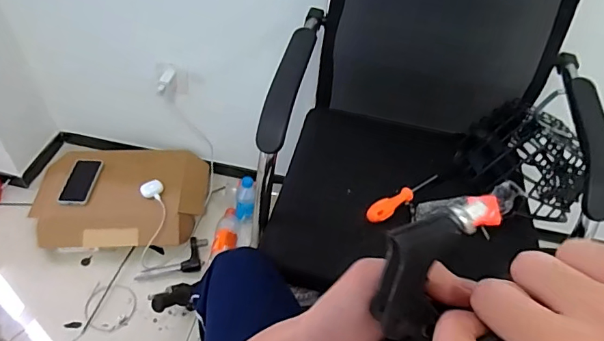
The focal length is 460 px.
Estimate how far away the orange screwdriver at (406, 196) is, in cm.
84.5
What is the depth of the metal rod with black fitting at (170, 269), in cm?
121.8
